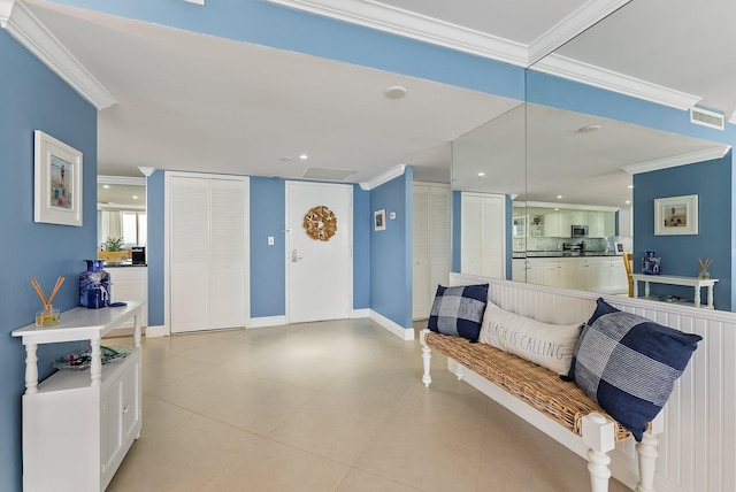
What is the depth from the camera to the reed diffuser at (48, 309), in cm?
148.6
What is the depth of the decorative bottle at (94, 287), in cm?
189.0
